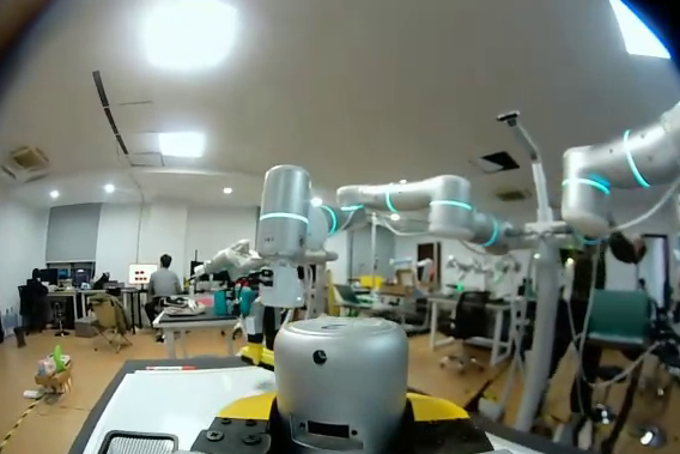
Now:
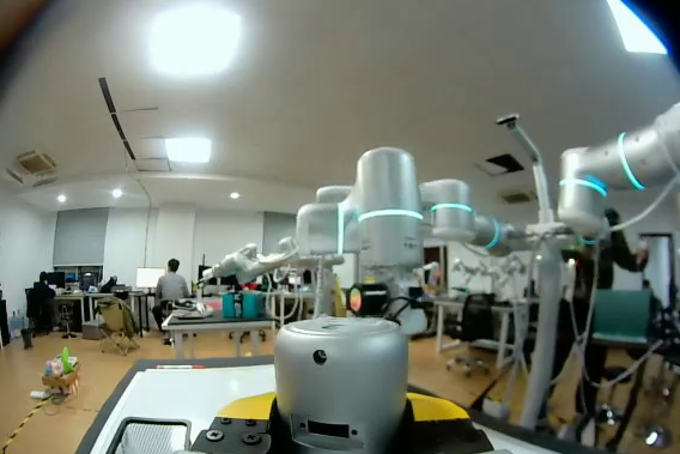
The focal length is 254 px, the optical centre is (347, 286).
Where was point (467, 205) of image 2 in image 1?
[467, 202]
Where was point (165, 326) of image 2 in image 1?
[157, 324]
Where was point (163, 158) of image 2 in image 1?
[156, 153]
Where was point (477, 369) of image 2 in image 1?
[470, 367]
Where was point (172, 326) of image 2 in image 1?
[164, 323]
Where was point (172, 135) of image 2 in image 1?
[166, 130]
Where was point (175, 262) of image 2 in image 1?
[167, 258]
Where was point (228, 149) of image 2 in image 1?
[220, 144]
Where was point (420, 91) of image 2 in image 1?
[417, 87]
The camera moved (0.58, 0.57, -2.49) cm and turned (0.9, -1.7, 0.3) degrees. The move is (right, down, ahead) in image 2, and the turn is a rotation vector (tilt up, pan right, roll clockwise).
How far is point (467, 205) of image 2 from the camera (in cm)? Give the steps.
In image 1: (467, 202)
Lens distortion: too large to triangulate
Estimated depth: about 66.1 cm
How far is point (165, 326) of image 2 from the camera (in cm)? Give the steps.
In image 1: (157, 324)
Lens distortion: too large to triangulate
Estimated depth: about 118.9 cm
